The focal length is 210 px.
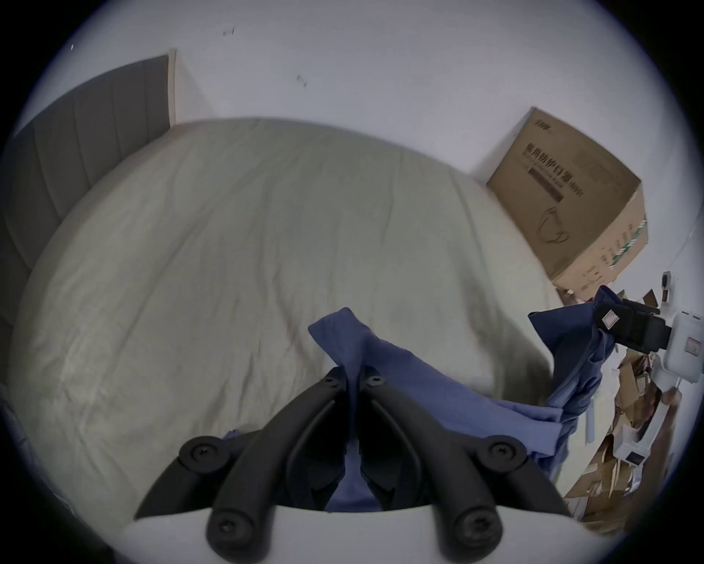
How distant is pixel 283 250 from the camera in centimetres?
26.0

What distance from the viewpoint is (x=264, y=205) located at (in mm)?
302

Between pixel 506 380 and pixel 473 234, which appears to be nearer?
pixel 506 380

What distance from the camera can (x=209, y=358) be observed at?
165 mm

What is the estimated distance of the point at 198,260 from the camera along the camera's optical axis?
0.218 m

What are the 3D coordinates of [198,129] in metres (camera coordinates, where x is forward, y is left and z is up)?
(0.475, 0.554, 0.552)

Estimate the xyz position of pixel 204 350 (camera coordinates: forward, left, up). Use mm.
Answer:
(168, 147, -67)

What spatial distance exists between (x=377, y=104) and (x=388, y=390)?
2.882ft

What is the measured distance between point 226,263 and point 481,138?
1.028 metres

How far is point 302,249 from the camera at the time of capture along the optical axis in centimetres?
27.0

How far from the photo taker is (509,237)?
0.517m

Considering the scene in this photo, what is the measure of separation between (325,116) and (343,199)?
22.15 inches

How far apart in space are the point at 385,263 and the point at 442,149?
766mm

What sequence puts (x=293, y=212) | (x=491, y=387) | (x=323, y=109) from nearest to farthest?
(x=491, y=387) < (x=293, y=212) < (x=323, y=109)

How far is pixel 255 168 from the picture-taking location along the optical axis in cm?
36.2

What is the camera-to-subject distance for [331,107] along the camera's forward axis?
0.600 m

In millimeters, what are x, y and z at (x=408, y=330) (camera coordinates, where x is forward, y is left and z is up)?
(242, -68, -57)

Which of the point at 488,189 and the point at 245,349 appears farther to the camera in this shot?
the point at 488,189

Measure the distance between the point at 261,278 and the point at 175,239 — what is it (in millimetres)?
155

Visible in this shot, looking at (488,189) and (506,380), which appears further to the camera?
(488,189)

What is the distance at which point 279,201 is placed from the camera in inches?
12.35

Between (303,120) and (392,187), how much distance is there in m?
0.533

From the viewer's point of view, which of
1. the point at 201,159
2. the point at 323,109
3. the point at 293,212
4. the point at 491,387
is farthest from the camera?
the point at 323,109
